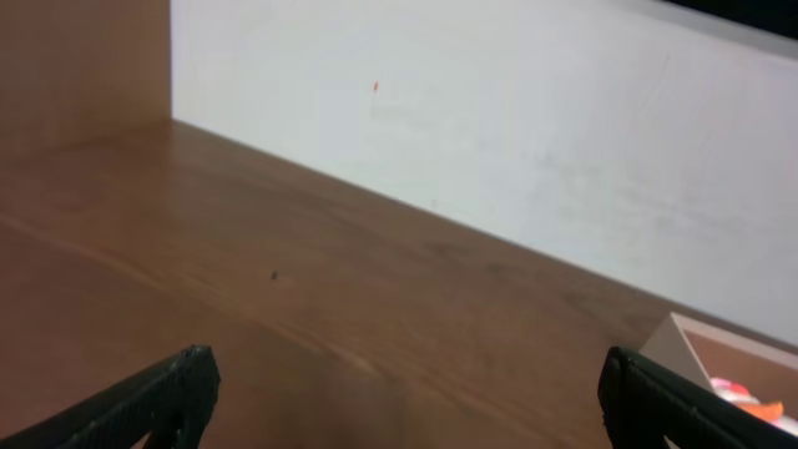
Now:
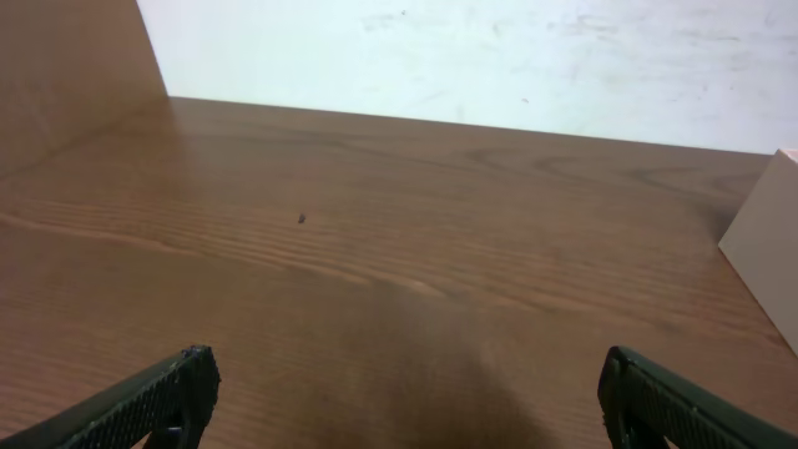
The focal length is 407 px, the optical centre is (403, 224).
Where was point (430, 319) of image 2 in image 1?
[367, 398]
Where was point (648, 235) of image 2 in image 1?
[566, 356]
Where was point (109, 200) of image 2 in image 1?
[94, 214]
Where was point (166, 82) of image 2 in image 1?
[173, 103]
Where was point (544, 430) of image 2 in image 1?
out of view
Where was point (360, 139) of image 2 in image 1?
[341, 207]
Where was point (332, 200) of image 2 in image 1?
[303, 263]
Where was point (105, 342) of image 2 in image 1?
[65, 361]
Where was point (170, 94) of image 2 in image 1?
[174, 116]
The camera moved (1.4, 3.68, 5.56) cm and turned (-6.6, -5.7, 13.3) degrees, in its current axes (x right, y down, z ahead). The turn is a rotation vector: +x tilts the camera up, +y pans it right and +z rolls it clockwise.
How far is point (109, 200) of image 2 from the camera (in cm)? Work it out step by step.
In image 1: (94, 214)
Lens distortion: small
With the camera's turn undone = (94, 214) rotated by (6.6, 5.7, -13.3) degrees = (154, 232)
Shift in x = 154 − 109 = 45 px
Pixels from centre = 154 − 403 = -249 px
Depth = (focal length × move right − pixels from centre × move ahead) / shift = (407 × 1.4 − (-249) × 5.56) / 45 = (569.8 − (-1384.44)) / 45 = 1954.24 / 45 = 43.4 cm
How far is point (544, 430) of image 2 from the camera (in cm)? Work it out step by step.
In image 1: out of view, so can't triangulate
Depth ≈ 24.3 cm
